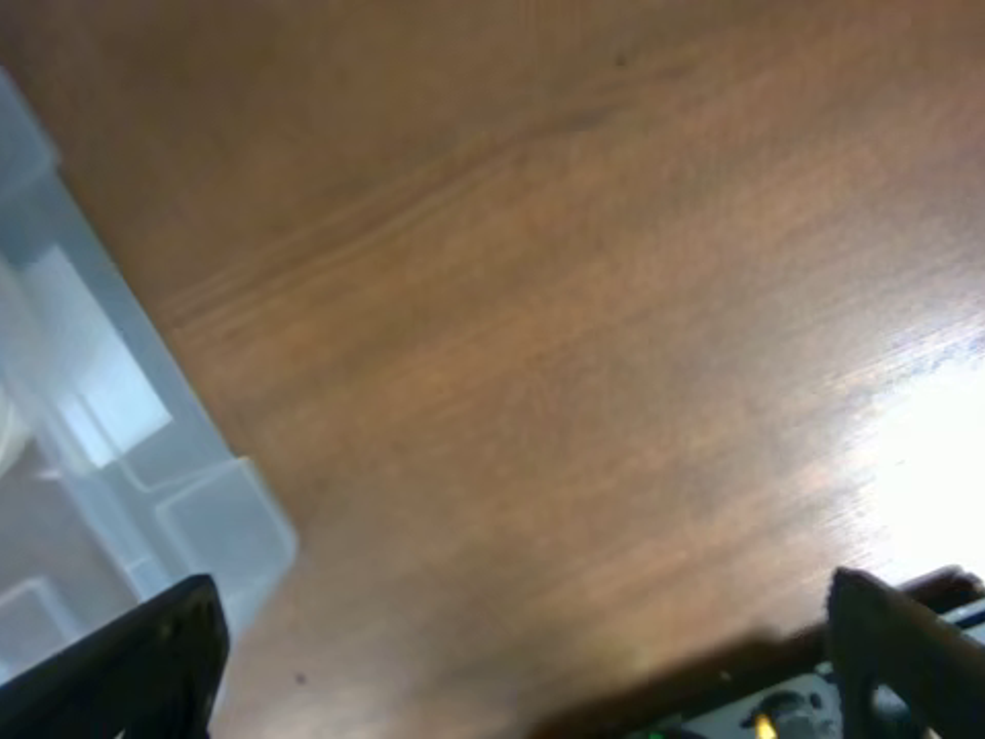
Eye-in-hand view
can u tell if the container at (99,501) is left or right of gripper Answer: Left
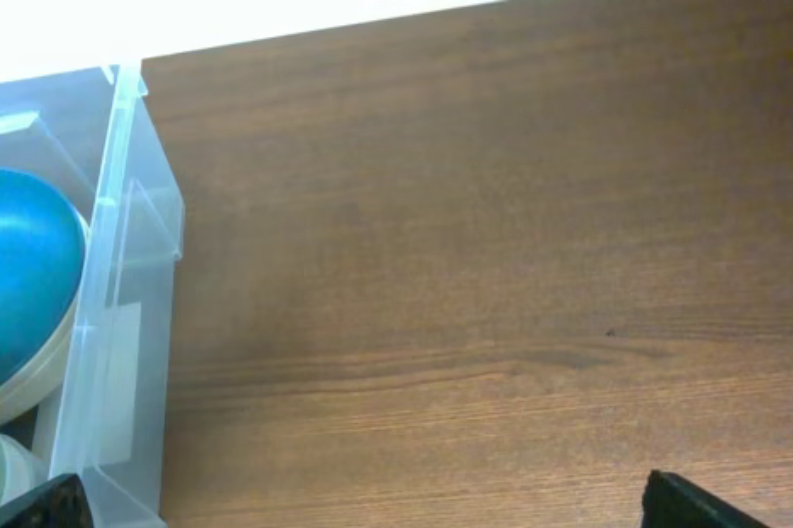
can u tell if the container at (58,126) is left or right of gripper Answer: Left
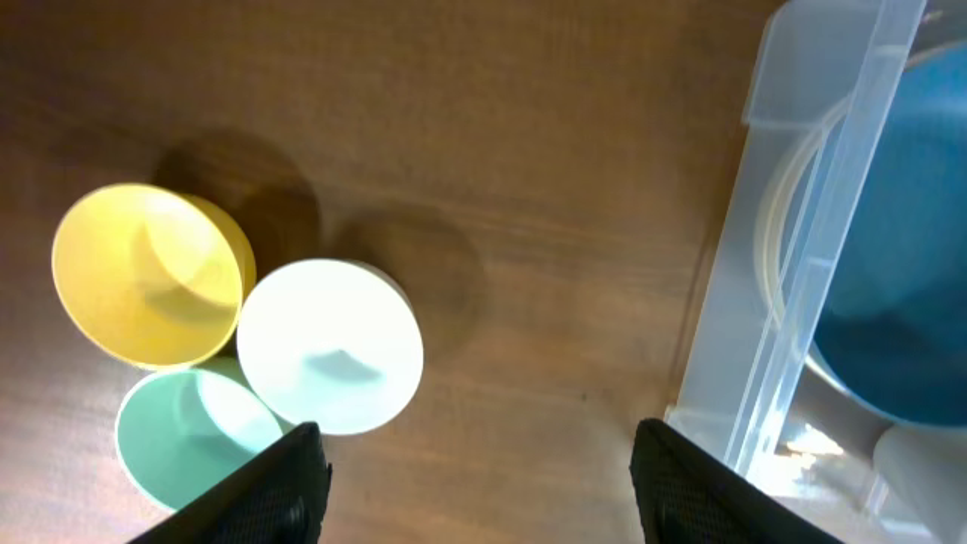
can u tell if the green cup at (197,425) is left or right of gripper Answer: Left
